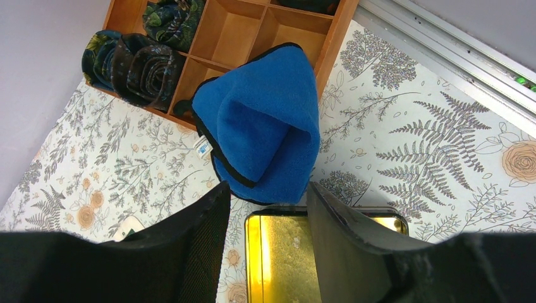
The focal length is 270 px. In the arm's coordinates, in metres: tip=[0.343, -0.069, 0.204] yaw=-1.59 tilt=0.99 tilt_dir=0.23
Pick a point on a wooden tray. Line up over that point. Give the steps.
Wooden tray: at (244, 26)
Where the gripper would land: (326, 179)
Error right in the picture: about -0.108 m
Error up in the picture: about 0.212 m
Picture right, in the arm's axes = (cos(yaw), sin(yaw)) = (cos(-1.59), sin(-1.59)) = (-0.019, -1.000)
Picture up, in the arm's axes = (-sin(yaw), cos(yaw)) = (1.000, -0.019)
Move = error right * picture right + error up * picture up = -0.108 * (-0.019, -1.000) + 0.212 * (1.000, -0.019) = (0.214, 0.104) m
Goal = tip + move = (0.343, -0.069) + (0.214, 0.104) = (0.557, 0.035) m
Distance to move = sqrt(0.214^2 + 0.104^2) = 0.238 m
Lined up before the move (within 0.02 m)? 0.238 >= 0.02, so no
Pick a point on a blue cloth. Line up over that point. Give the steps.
Blue cloth: at (255, 107)
Where the gripper would land: (326, 179)
Error right in the picture: about -0.043 m
Error up in the picture: about 0.067 m
Picture right, in the arm's axes = (cos(yaw), sin(yaw)) = (cos(-1.59), sin(-1.59)) = (-0.019, -1.000)
Picture up, in the arm's axes = (-sin(yaw), cos(yaw)) = (1.000, -0.019)
Move = error right * picture right + error up * picture up = -0.043 * (-0.019, -1.000) + 0.067 * (1.000, -0.019) = (0.068, 0.042) m
Goal = tip + move = (0.343, -0.069) + (0.068, 0.042) = (0.411, -0.027) m
Distance to move = sqrt(0.068^2 + 0.042^2) = 0.080 m
Lined up before the move (within 0.02 m)? 0.080 >= 0.02, so no
